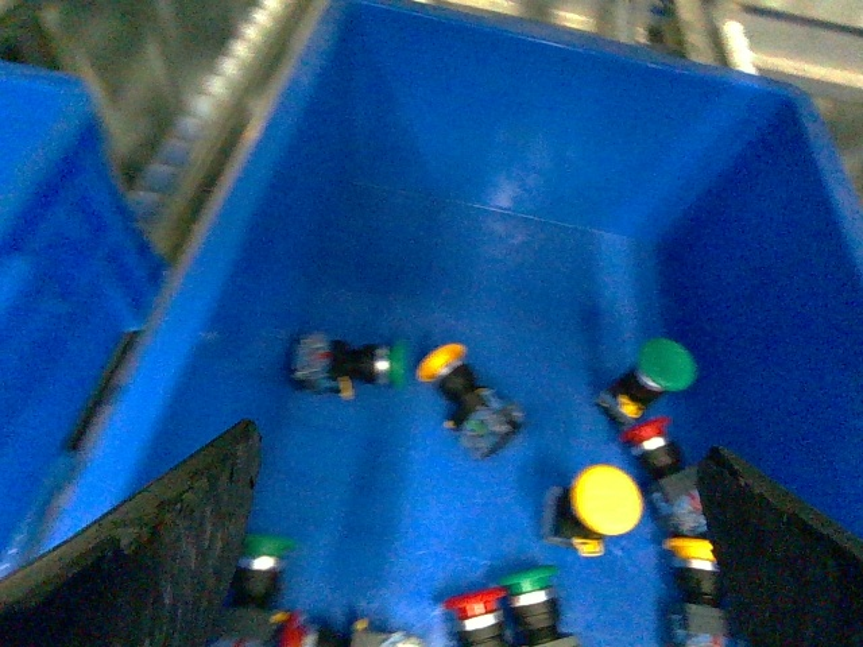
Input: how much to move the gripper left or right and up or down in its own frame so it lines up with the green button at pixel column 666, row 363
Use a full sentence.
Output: Aligning the claw with the green button at pixel column 666, row 363 in the gripper's own frame takes 15.0 cm to the right and 12.9 cm down.
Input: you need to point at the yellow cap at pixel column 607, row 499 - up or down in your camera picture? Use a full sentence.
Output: In my own camera frame, to point at the yellow cap at pixel column 607, row 499 I have to go down.
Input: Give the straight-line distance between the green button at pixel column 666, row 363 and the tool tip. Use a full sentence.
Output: The distance separating the green button at pixel column 666, row 363 from the fingertips is 29.8 cm.
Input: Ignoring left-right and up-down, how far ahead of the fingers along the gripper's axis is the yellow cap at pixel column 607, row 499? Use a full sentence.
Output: In the pointing direction, the distance still to close between the jaws and the yellow cap at pixel column 607, row 499 is 13.8 cm.
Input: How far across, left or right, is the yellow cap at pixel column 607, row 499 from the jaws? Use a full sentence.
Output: The lateral shift required before the jaws line up with the yellow cap at pixel column 607, row 499 is 9.1 cm to the right.
